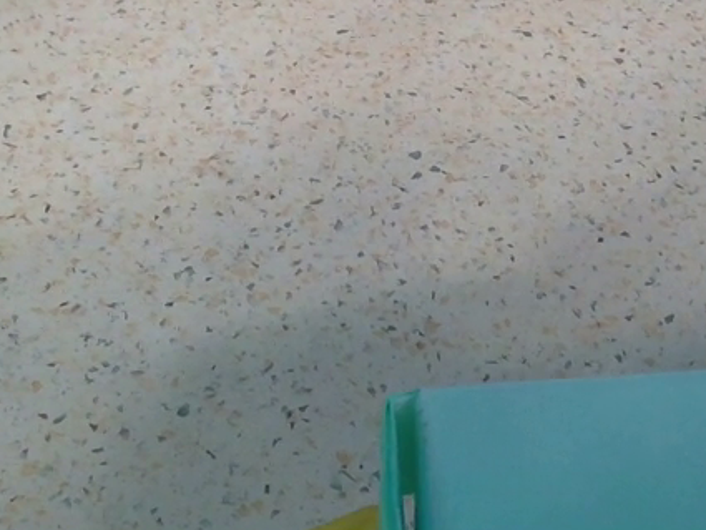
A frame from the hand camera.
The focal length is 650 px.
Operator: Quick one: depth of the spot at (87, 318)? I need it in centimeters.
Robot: 19.0 cm
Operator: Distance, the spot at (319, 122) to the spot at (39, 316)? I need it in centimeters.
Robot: 10.8 cm
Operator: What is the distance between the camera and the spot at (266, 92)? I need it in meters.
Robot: 0.239 m
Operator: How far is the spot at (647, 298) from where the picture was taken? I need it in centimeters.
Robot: 18.3 cm
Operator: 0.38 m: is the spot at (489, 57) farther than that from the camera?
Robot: nope
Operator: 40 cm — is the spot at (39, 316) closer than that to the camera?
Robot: yep
